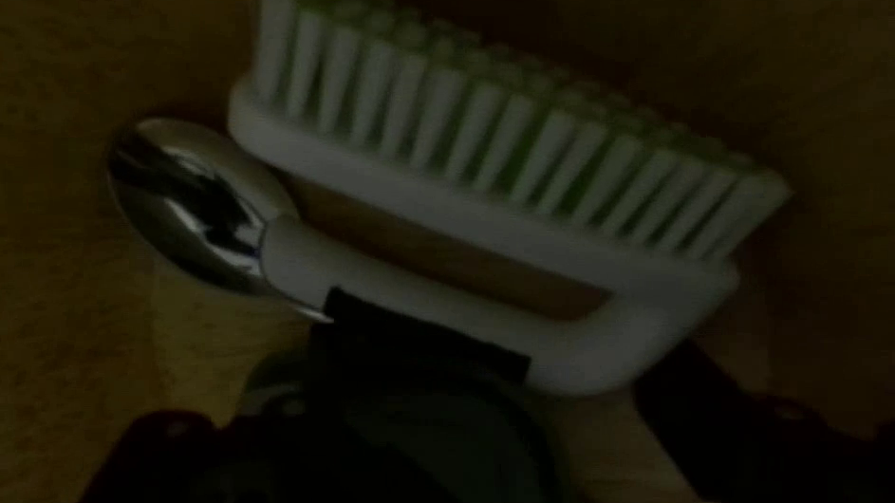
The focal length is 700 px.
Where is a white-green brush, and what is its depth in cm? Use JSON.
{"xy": [421, 119], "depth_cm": 11.8}
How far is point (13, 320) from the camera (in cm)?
16.1
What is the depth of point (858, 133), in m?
0.119
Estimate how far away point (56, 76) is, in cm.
13.6
